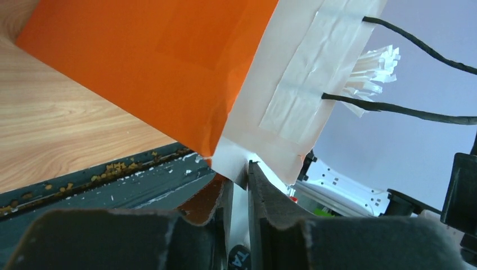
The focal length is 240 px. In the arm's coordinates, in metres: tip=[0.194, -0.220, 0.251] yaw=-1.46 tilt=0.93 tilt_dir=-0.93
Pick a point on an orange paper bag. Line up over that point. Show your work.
Orange paper bag: pixel (167, 56)
Spot straight below the gripper: (86, 89)
Gap right in the picture ≈ -0.033 m, ignoring height (the point only appears right of the landing spot because of the viewpoint)
Gap up in the picture ≈ 0.067 m
Picture right, in the arm's axes = (cos(yaw), sin(yaw)) = (cos(-1.46), sin(-1.46)) = (0.111, -0.994)
Picture up, in the arm's axes = (-sin(yaw), cos(yaw)) = (0.994, 0.111)
Move = gap right * picture right + gap up * picture up = -0.033 * (0.111, -0.994) + 0.067 * (0.994, 0.111) = (0.063, 0.040) m
Goal = tip + move = (0.194, -0.220) + (0.063, 0.040) = (0.257, -0.180) m
Length of the move = sqrt(0.063^2 + 0.040^2) = 0.075 m
Lined up before the move (within 0.02 m)? 0.075 >= 0.02, so no
